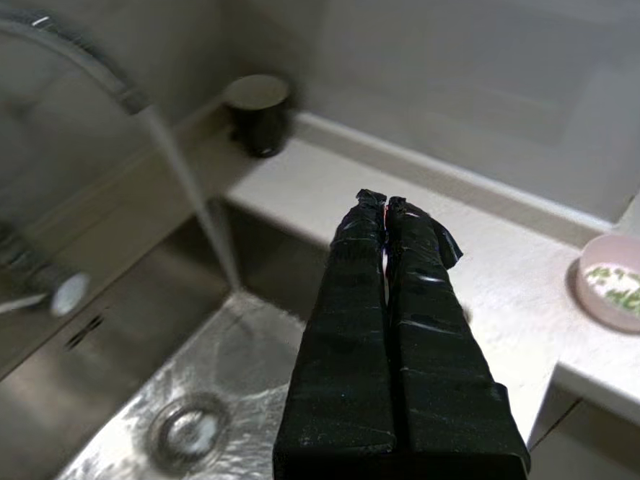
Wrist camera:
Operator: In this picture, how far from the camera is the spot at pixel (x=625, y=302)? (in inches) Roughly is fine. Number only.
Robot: 21
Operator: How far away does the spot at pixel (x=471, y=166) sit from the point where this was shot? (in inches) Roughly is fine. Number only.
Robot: 25
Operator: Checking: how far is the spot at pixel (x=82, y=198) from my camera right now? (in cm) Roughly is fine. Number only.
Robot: 63
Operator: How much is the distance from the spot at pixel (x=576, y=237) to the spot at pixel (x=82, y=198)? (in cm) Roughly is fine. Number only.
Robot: 64
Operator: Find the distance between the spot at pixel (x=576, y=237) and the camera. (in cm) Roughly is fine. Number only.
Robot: 59
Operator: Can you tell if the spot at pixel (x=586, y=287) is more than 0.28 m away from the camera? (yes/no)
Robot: yes
